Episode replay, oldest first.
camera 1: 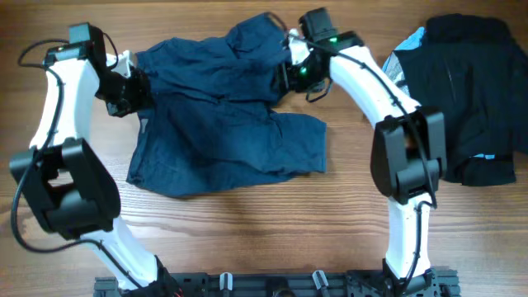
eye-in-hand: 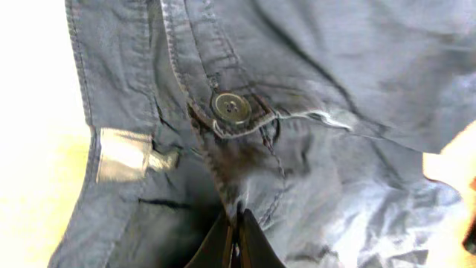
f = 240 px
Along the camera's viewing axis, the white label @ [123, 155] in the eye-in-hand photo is 16 centimetres out.
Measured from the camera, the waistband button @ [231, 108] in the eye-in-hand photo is 18 centimetres away.
